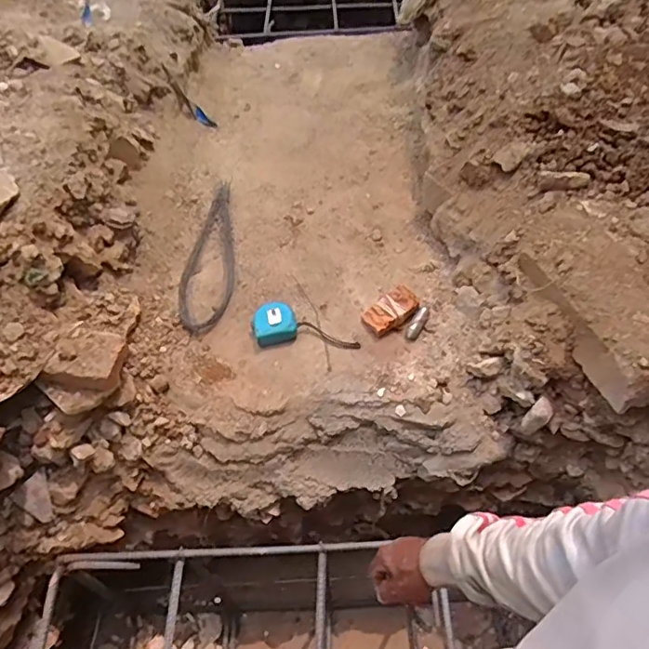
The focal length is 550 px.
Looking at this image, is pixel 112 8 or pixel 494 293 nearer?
pixel 494 293

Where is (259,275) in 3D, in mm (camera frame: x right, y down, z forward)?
(-134, -101, 1129)

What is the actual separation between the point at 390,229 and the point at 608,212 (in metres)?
0.43

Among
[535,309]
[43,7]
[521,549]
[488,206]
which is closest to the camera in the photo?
[521,549]

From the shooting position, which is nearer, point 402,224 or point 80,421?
point 80,421

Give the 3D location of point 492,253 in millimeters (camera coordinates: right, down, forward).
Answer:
(309, -131, 1007)

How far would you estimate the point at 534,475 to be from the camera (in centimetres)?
104.4

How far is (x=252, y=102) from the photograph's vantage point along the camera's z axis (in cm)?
155.2

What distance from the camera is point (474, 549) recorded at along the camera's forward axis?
0.56 meters

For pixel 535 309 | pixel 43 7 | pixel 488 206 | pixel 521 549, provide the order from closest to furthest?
pixel 521 549 → pixel 535 309 → pixel 488 206 → pixel 43 7

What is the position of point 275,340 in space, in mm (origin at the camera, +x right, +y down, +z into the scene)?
(-91, 30, 1017)

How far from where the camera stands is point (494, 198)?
3.420 feet

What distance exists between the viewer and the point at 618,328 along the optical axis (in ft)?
2.69

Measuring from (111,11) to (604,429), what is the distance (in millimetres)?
1536

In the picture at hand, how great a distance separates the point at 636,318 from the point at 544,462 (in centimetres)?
32.7

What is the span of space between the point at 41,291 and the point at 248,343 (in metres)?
0.36

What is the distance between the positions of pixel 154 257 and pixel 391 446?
2.019ft

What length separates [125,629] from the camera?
1.30 metres

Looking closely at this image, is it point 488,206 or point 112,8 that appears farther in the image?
point 112,8

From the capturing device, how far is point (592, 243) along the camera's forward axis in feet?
2.97

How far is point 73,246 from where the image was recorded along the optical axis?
94.4 cm

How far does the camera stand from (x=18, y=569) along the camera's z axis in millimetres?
988

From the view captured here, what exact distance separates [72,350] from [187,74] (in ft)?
3.13
